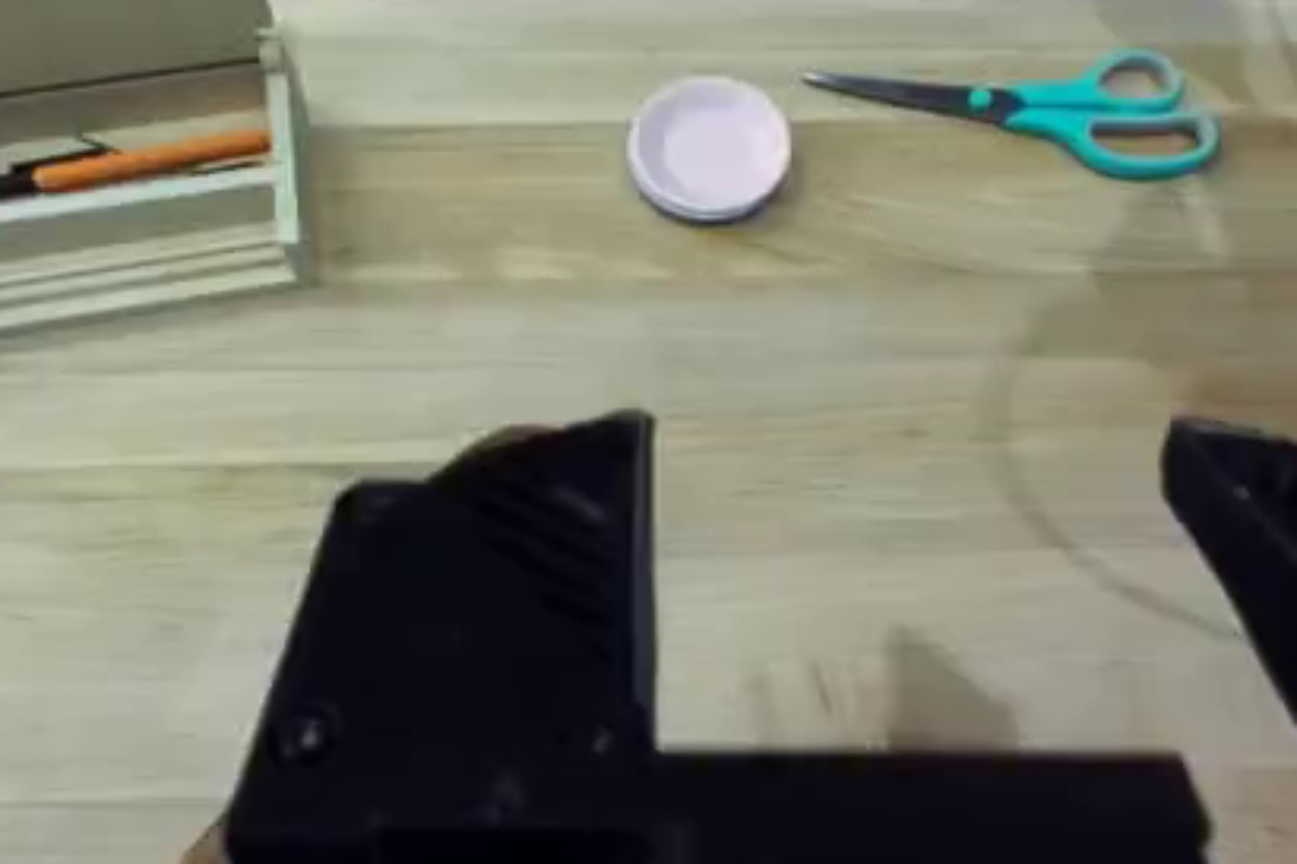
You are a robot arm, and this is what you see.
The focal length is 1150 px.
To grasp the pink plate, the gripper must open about 8.0 cm.
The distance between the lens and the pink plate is 58.7 cm.
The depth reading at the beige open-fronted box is 52.9 cm.
